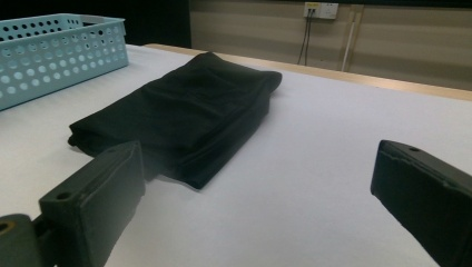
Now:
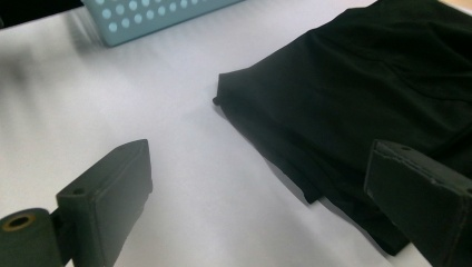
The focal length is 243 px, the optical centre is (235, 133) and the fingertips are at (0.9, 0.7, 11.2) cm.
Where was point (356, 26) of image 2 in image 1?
[172, 76]
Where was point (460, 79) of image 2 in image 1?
[230, 93]
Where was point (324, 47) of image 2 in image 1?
[153, 92]
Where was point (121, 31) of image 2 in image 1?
out of view
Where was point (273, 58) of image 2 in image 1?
[116, 104]
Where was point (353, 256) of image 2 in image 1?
[177, 198]
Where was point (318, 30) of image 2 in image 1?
[149, 84]
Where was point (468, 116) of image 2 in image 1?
[232, 108]
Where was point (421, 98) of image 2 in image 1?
[210, 105]
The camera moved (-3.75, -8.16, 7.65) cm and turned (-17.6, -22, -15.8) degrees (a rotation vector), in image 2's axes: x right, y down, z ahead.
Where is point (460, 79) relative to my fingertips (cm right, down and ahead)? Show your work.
In image 1: (230, 93)
Lens distortion: small
Without the rotation = (230, 93) rotated by (17.6, 22, 15.8) degrees = (358, 17)
Shift in x = 358 - 460 = -102 px
Pixels from centre = 358 - 235 = 123 px
Depth = (focal length · move right - pixels from centre · move ahead) / shift = (243 · (-3.75) - 123 · 7.65) / (-102) = (-911.25 - 940.95) / (-102) = -1852.2 / (-102) = 18.2 cm
Right of the camera = (x - centre x) · depth / focal length = (460 - 235) · 18.2 / 243 = 16.9 cm
Down from the camera = (y - centre y) · depth / focal length = (79 - 133) · 18.2 / 243 = -4.0 cm
From the fingertips = (right, down, depth) - fingertips = (16.9, -4.0, 18.2) - (0.9, 0.7, 11.2) = (16.0, -4.7, 7.0) cm
If I closed now, would that point be between the fingertips? no
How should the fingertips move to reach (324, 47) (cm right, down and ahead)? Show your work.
In image 1: (153, 92)
Lens distortion: small
Without the rotation = (153, 92) rotated by (17.6, 22, 15.8) degrees = (271, 2)
Shift in x = 271 - 324 = -53 px
Pixels from centre = 271 - 235 = 36 px
Depth = (focal length · move right - pixels from centre · move ahead) / shift = (243 · (-3.75) - 36 · 7.65) / (-53) = (-911.25 - 275.4) / (-53) = -1186.65 / (-53) = 22.4 cm
Right of the camera = (x - centre x) · depth / focal length = (324 - 235) · 22.4 / 243 = 8.2 cm
Down from the camera = (y - centre y) · depth / focal length = (47 - 133) · 22.4 / 243 = -7.9 cm
From the fingertips = (right, down, depth) - fingertips = (8.2, -7.9, 22.4) - (0.9, 0.7, 11.2) = (7.3, -8.6, 11.2) cm
If I closed now, would that point be between the fingertips? no
